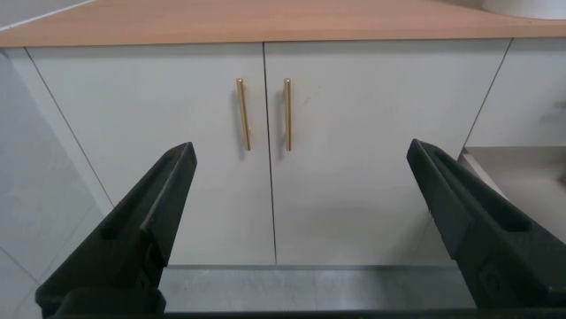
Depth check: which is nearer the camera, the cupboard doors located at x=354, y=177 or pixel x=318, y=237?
The cupboard doors located at x=354, y=177
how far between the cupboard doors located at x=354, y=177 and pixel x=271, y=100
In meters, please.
0.26 m
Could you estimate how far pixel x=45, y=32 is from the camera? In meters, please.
0.47 m
